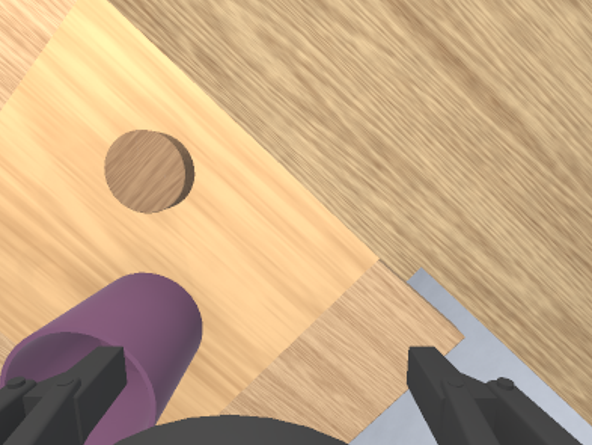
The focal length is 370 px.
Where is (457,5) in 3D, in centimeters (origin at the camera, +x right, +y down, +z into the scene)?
(43.2, -58.1, 104.2)

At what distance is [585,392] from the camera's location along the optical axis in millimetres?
1222

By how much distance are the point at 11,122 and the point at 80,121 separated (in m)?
0.051

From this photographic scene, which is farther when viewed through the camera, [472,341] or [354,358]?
[472,341]

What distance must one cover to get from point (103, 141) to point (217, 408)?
228 millimetres

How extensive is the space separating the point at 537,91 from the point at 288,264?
111.5 centimetres

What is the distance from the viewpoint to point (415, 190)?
3.693ft

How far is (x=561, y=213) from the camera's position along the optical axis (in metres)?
1.127

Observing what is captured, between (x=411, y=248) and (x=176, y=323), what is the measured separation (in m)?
1.008

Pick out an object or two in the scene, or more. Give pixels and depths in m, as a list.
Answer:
- mug (146, 337): 0.211 m
- cylinder (148, 171): 0.248 m

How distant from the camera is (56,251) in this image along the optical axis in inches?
11.14

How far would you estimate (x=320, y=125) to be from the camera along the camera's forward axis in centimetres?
110.1

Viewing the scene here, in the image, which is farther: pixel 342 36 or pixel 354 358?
pixel 342 36

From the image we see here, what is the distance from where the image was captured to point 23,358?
20.7cm

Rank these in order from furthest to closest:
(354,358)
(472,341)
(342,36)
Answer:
(342,36), (472,341), (354,358)

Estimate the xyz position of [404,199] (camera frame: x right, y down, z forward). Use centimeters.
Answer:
(32.5, -6.6, 113.1)

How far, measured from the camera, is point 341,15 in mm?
1052

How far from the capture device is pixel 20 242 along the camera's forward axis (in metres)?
0.282
